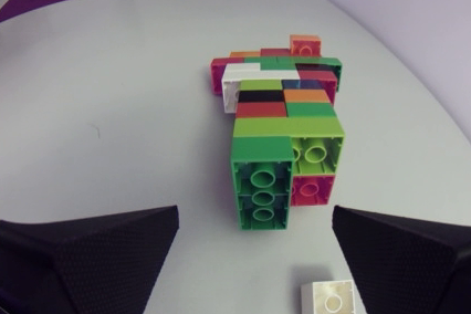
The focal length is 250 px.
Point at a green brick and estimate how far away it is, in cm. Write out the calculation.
Position in the image: (311, 110)
Edge pixels: (286, 110), (333, 110)
Size in the image = 333 - 286 = 47 px
Physical size ≈ 3.0 cm
Depth = focal length * physical size / size in the image = 250 * 3.0 / 47 = 16.0 cm
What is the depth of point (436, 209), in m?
0.235
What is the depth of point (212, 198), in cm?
18.4
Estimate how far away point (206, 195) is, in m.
0.184
